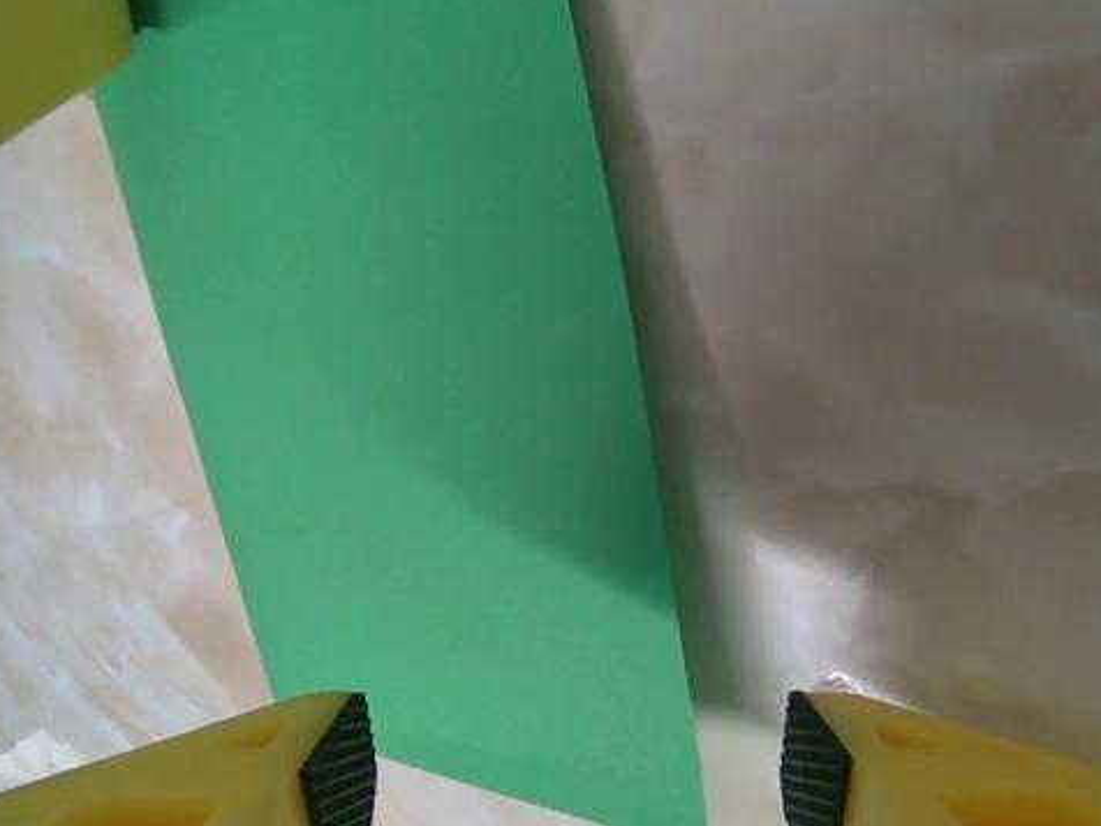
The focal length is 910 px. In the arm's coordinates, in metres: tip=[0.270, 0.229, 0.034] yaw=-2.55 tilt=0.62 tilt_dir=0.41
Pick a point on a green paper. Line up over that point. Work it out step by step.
Green paper: at (350, 126)
Where the gripper would land: (694, 621)
Gap right in the image ≈ -0.052 m
Gap up in the image ≈ 0.058 m
Image right, in the arm's axes = (cos(yaw), sin(yaw)) = (cos(-2.55), sin(-2.55)) = (-0.830, -0.558)
Image up, in the arm's axes = (-sin(yaw), cos(yaw)) = (0.558, -0.830)
Move = gap right × image right + gap up × image up = -0.052 × (-0.830, -0.558) + 0.058 × (0.558, -0.830) = (0.076, -0.019) m
New position = tip + move = (0.270, 0.229) + (0.076, -0.019) = (0.346, 0.210) m
Distance to move = √(0.076² + (-0.019)²) = 0.078 m
Lined up before the move (within 0.02 m)? 0.078 ≥ 0.02, so no
